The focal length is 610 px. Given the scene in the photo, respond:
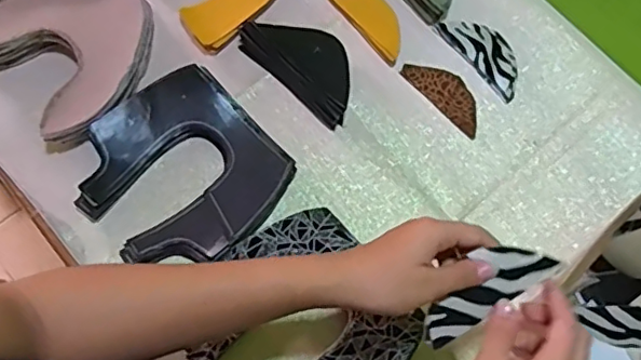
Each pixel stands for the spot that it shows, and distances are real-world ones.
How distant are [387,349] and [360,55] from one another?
320mm

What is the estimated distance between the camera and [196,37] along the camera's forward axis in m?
0.675

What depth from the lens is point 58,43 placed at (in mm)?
651

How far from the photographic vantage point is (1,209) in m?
1.369

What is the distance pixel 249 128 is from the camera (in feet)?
2.039

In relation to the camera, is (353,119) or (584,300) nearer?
(584,300)

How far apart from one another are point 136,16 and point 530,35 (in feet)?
1.450

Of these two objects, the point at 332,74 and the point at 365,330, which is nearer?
the point at 365,330

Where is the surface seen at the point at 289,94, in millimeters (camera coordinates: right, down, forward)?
(-34, -93, 670)

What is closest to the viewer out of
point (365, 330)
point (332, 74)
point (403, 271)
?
point (403, 271)

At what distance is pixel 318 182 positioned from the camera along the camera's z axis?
2.114ft

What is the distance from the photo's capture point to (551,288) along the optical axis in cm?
42.2

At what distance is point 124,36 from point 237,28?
123mm

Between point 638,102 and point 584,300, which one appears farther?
point 638,102

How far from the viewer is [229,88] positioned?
67.8 cm

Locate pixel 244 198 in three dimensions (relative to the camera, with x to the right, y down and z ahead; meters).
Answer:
(-0.075, 0.018, 0.601)

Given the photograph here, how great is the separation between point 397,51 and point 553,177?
21.8 cm

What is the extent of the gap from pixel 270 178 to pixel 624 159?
0.387 metres

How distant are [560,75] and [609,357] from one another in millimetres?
313

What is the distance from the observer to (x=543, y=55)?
71.2cm

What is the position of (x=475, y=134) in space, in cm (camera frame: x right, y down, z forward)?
(16.9, -4.9, 67.4)

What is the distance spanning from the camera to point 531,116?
0.691 metres

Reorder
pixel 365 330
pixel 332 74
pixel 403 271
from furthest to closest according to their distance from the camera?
pixel 332 74
pixel 365 330
pixel 403 271
